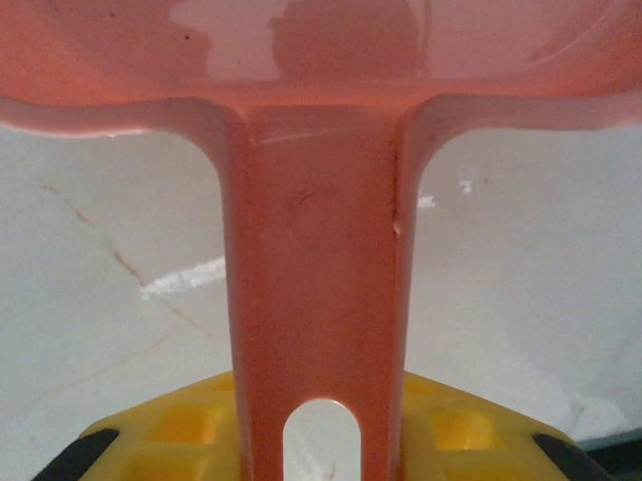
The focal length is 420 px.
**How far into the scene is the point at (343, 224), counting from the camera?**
Roughly 6.3 cm from the viewpoint.

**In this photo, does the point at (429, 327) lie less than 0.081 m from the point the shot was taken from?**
Nope.

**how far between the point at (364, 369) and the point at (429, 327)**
Around 6.3 cm.

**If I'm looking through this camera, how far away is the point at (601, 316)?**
Estimated at 12.3 cm.

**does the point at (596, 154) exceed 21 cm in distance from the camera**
Nope.

